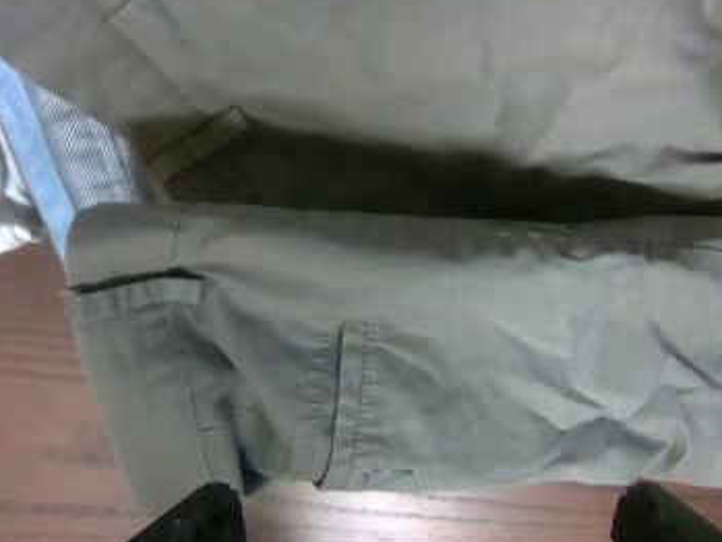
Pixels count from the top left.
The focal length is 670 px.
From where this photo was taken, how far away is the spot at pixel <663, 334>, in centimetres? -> 31.2 centimetres
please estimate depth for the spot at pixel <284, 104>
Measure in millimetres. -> 288 millimetres
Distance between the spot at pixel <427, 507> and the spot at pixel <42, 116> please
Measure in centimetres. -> 27.1 centimetres
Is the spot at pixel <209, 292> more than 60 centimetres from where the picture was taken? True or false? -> false
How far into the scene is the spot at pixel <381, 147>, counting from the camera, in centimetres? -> 29.9 centimetres
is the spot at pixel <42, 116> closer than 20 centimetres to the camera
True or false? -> false
